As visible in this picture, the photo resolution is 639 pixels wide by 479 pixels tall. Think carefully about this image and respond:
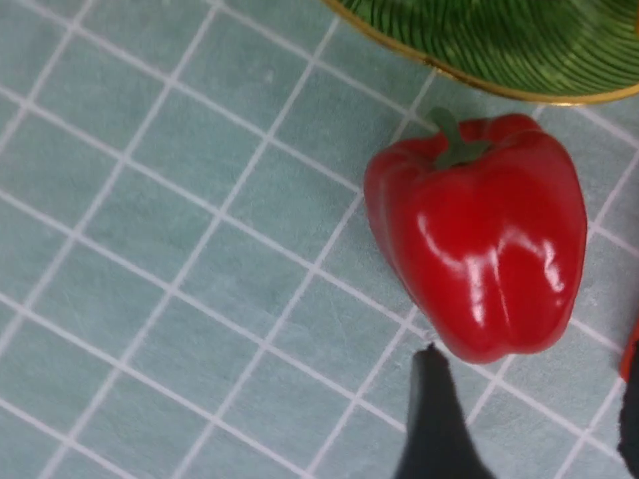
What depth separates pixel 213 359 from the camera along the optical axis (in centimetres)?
26.1

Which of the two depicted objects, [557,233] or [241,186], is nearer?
[557,233]

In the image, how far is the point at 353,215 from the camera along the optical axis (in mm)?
266

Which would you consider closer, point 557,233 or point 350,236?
point 557,233

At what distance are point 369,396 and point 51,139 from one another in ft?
0.58

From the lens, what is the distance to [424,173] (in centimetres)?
21.0

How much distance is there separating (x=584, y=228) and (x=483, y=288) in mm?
39

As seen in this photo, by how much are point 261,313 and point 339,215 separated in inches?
2.16

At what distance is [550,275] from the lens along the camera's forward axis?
0.677 ft

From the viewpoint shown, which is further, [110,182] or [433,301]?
[110,182]

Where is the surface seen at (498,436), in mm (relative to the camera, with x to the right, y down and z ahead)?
(79, 87, 269)

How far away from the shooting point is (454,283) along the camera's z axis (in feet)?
0.68

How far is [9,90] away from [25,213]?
0.174 ft

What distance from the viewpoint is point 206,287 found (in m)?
0.26

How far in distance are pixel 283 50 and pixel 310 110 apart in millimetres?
29

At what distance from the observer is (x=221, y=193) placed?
0.861ft

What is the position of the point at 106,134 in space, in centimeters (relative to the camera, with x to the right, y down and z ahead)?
(-9.2, -4.6, 26.0)

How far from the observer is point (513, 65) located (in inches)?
10.08

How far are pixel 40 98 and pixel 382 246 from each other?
159 mm

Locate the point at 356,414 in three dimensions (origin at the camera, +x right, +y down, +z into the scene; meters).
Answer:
(0.016, 0.077, 0.265)

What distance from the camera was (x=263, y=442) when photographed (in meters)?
0.26
